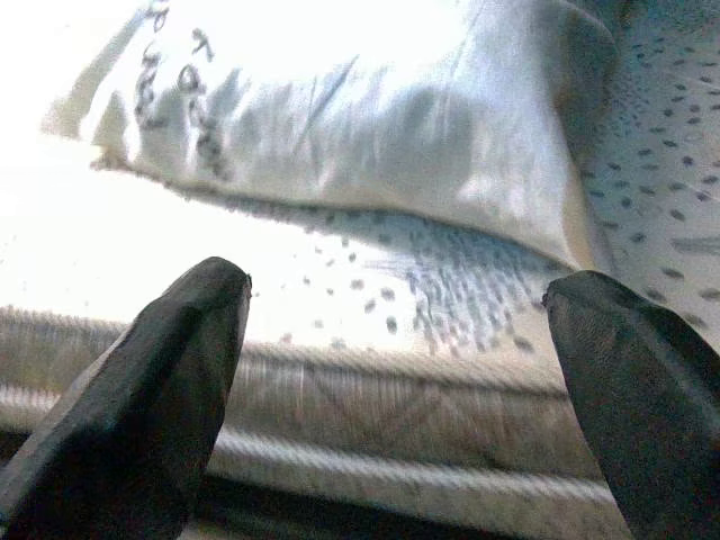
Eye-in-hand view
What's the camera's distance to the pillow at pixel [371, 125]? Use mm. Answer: 195 millimeters
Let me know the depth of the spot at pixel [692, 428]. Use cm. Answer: 6.1 centimeters
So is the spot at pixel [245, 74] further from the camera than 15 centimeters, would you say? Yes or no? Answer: Yes
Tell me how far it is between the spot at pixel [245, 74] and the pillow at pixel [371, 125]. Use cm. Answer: 7.1 centimeters
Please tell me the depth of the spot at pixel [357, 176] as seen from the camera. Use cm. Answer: 21.9 centimeters
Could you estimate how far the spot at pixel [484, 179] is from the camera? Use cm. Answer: 18.7 centimeters
